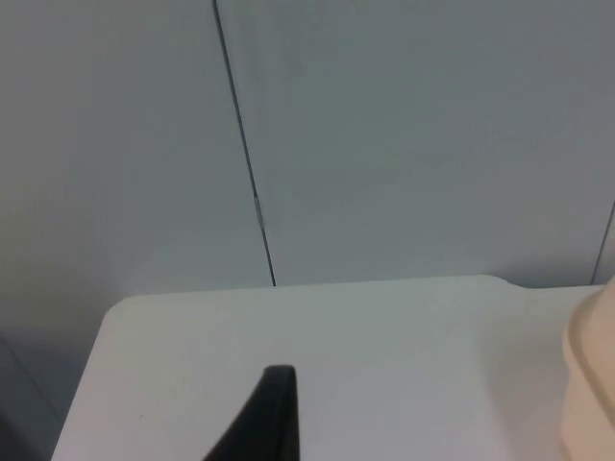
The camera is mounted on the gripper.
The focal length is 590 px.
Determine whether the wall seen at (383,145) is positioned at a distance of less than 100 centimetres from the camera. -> Yes.
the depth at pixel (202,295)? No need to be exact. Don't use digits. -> Seventy-six centimetres.
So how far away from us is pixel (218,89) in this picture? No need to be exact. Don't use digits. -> Fifty-seven centimetres.
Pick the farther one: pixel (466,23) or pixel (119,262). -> Pixel (119,262).
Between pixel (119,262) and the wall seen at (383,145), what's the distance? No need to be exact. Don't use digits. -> Thirty-six centimetres.
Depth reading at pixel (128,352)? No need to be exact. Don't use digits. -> Seventy centimetres.
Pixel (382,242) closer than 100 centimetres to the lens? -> Yes.
